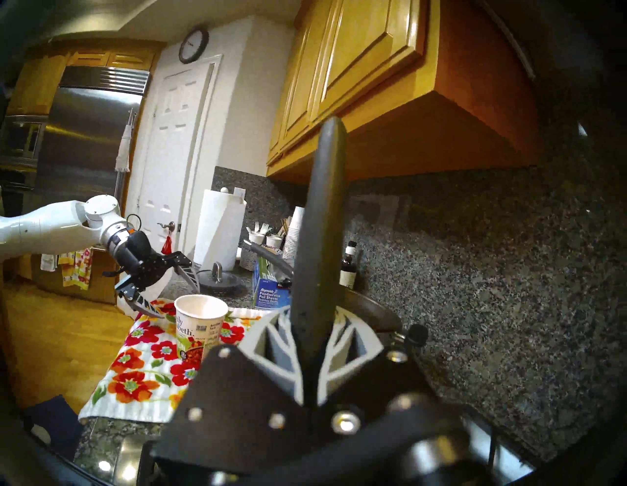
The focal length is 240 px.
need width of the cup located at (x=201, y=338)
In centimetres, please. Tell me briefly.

A grasp on the cup located at (x=201, y=338) requires a jaw opening of about 7.2 centimetres.

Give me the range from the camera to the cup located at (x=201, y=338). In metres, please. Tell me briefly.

The depth of the cup located at (x=201, y=338) is 0.363 metres.

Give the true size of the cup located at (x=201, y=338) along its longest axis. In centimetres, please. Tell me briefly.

Taking its longest dimension, the cup located at (x=201, y=338) measures about 11.6 centimetres.

